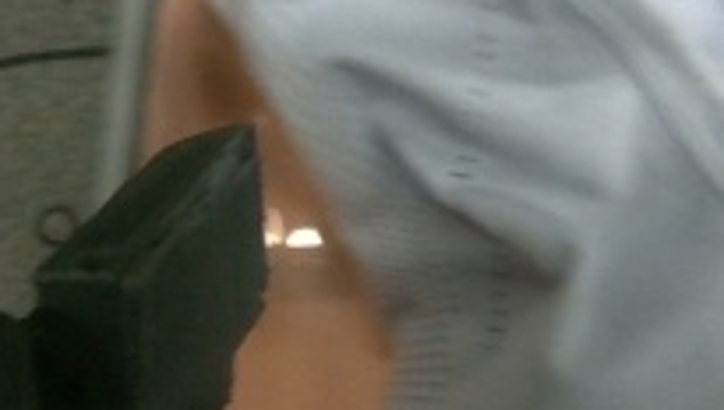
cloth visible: 1
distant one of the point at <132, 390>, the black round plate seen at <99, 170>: no black round plate visible
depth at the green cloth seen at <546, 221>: green cloth not found
